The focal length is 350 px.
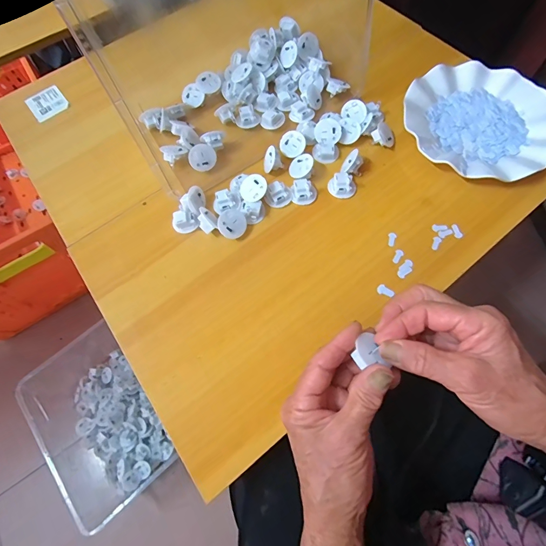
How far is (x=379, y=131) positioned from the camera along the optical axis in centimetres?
41.6

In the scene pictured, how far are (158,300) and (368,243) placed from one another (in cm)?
23.9

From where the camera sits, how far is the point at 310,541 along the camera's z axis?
0.276 meters

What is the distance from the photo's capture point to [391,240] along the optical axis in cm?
39.3

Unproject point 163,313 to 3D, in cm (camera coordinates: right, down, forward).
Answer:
(-11.5, 4.0, 37.4)

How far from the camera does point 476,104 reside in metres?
0.445

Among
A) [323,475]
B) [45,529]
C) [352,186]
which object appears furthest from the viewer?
[45,529]

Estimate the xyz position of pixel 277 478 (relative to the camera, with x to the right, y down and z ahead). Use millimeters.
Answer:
(4, 187, 355)

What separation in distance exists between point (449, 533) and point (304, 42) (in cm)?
54.4

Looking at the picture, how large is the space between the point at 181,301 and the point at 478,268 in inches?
31.97

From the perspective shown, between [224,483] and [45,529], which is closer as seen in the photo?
[224,483]

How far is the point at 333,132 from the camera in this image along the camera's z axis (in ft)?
1.371

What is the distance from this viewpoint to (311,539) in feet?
0.903

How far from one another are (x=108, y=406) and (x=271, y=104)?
2.249 ft

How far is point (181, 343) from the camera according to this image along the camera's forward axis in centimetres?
36.5

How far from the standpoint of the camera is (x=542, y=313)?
0.871 metres

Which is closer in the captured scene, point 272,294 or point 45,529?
point 272,294

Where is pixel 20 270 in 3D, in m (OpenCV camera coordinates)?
(-0.526, -0.011, 0.727)

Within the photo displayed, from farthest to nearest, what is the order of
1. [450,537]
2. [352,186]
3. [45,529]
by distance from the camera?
1. [45,529]
2. [352,186]
3. [450,537]

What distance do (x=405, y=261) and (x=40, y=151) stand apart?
484 millimetres

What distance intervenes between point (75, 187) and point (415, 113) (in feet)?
1.471

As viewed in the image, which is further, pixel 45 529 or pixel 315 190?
pixel 45 529

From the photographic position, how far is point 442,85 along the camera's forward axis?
0.450 meters
